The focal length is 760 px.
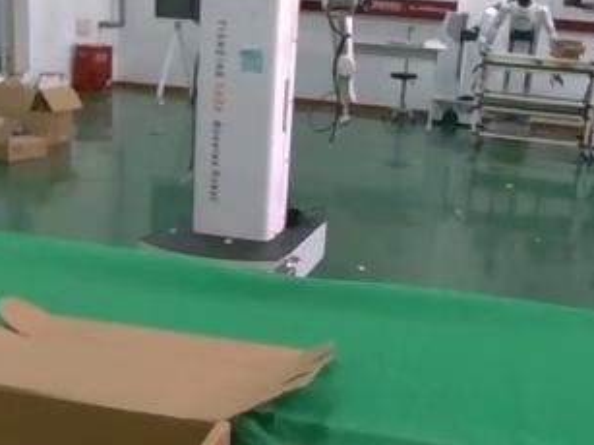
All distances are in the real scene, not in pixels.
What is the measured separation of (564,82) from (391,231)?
2.935m

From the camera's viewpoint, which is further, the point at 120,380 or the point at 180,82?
the point at 180,82

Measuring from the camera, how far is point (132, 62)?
7.275 metres

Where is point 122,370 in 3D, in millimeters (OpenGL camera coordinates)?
(-129, -111, -578)

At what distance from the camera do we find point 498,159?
552.3cm

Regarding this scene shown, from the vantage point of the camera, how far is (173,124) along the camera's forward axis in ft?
20.396

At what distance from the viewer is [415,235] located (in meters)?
3.811

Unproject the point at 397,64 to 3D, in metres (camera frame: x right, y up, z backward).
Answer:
(0.887, 1.377, -6.605)

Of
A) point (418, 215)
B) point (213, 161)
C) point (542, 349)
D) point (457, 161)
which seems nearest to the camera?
point (542, 349)

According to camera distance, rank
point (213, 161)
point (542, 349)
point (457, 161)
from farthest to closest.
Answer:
1. point (457, 161)
2. point (213, 161)
3. point (542, 349)

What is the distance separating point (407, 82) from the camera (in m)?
6.592

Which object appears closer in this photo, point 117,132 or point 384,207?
point 384,207

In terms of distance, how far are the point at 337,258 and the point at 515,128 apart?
3317 mm

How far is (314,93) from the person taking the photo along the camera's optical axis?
21.120 ft

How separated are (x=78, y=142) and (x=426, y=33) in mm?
3028

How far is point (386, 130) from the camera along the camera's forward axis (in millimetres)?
6320

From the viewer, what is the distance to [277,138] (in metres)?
2.623

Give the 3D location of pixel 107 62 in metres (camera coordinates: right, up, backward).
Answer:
(-1.733, 1.471, -7.185)

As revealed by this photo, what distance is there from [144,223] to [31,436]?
3401mm

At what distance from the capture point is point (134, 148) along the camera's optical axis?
535.0 centimetres

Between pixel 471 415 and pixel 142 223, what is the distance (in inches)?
133.34

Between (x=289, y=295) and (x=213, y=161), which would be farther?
(x=213, y=161)

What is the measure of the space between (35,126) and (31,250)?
15.172 feet
